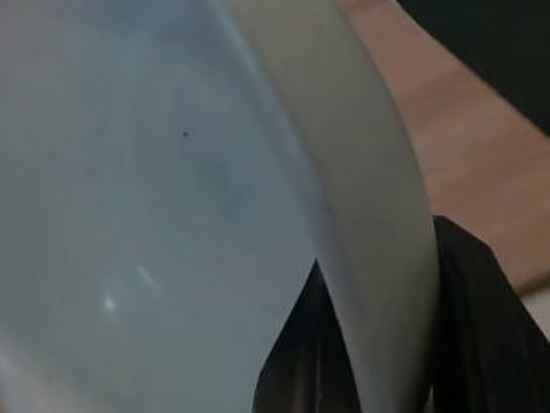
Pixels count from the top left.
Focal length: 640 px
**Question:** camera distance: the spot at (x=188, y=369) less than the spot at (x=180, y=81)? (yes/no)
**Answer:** no

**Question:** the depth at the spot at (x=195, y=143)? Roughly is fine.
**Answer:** approx. 14 cm

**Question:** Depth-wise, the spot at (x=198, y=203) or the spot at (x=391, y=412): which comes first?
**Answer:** the spot at (x=391, y=412)

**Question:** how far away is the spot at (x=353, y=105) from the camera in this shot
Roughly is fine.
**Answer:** approx. 7 cm

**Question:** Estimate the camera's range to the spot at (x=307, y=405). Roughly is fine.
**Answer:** approx. 7 cm

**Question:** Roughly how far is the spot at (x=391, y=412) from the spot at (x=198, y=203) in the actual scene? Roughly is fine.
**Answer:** approx. 9 cm

